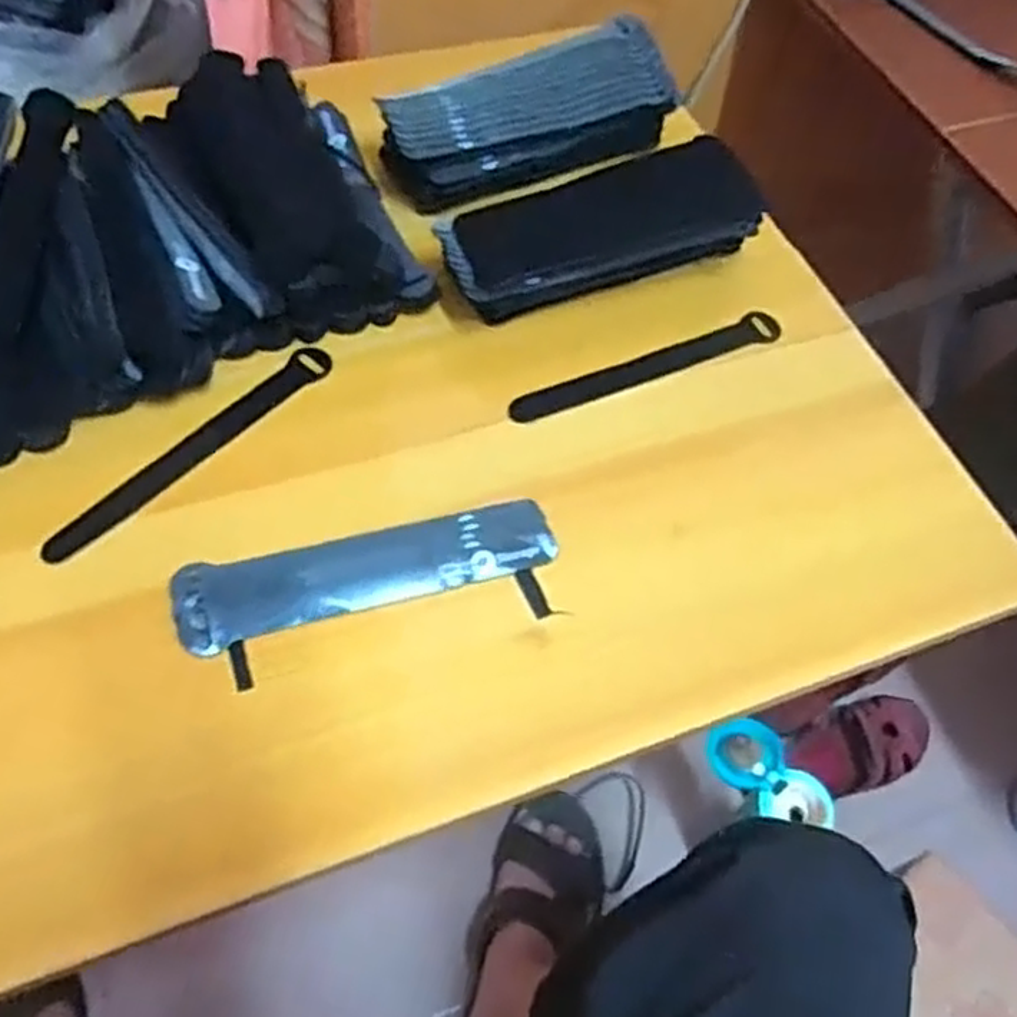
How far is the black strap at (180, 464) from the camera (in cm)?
54.5
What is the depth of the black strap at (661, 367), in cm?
60.5
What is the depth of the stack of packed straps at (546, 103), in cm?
66.0
